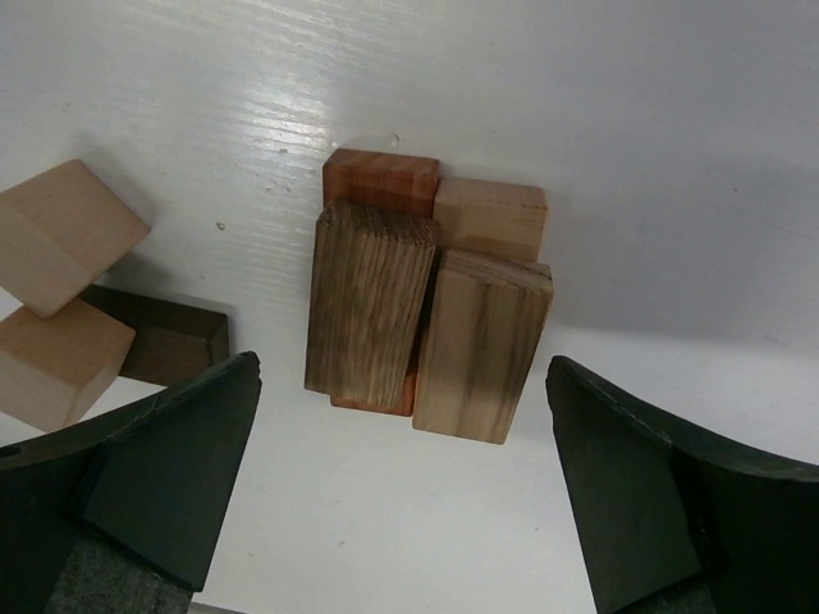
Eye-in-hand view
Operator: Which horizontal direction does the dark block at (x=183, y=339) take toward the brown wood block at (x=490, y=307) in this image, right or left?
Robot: right
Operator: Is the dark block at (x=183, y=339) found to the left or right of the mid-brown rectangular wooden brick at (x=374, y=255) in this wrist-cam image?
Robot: left
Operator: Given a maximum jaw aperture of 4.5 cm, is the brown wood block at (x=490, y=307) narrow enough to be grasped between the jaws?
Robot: Yes
